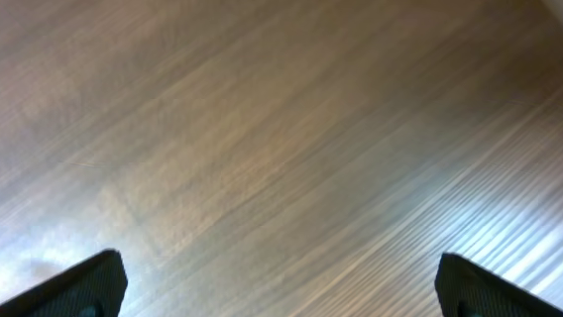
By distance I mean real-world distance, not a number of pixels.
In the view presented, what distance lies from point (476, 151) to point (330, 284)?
208 mm

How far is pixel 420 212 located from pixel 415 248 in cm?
3.7

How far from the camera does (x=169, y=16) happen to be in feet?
1.101

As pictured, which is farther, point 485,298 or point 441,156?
point 441,156

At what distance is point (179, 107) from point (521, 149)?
1.198 feet

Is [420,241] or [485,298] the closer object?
[485,298]

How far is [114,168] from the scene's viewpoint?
0.328 meters

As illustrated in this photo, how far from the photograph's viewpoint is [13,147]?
1.068ft

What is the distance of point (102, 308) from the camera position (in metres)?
0.084

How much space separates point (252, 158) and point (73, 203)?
0.186 meters

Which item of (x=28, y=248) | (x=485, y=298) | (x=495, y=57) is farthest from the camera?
(x=495, y=57)

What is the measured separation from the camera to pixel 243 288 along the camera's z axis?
1.071ft

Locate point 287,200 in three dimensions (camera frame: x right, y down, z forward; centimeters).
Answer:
(0.7, 4.3, 33.1)

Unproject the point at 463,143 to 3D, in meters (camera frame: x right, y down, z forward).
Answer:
(0.193, -0.016, 0.339)

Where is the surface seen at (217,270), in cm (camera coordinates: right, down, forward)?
(-6.4, 11.3, 32.6)

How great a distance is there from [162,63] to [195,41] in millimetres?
43

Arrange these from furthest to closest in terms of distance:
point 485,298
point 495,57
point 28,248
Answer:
1. point 495,57
2. point 28,248
3. point 485,298

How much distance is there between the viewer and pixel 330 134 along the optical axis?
1.098 feet

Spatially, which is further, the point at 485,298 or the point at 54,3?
the point at 54,3

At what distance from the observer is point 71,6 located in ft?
1.091

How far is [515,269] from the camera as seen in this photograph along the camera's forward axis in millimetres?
335

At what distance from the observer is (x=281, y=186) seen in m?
0.331

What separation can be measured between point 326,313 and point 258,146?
0.601ft
